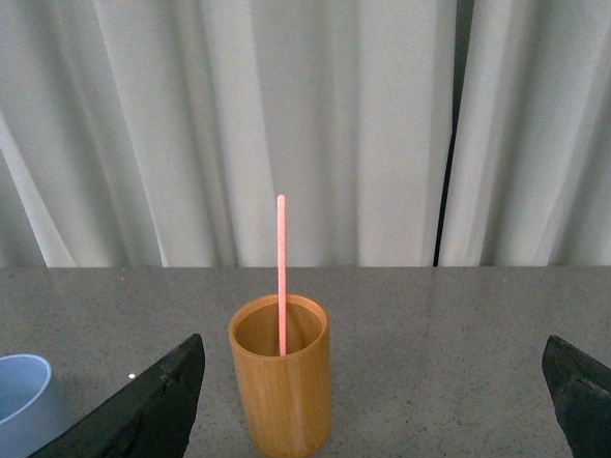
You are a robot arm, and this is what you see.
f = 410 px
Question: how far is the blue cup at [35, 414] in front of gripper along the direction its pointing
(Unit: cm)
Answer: 12.6 cm

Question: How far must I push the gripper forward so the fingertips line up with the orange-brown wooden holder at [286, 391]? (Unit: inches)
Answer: 5.8 in

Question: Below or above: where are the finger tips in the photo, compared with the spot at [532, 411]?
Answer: above

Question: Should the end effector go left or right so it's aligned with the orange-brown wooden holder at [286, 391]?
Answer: left

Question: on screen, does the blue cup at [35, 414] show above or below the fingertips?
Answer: below

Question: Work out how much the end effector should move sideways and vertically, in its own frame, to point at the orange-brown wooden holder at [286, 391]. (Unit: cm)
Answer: left: 4.4 cm, down: 18.1 cm

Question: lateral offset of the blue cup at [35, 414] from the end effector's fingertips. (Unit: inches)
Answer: left: 9.0 in

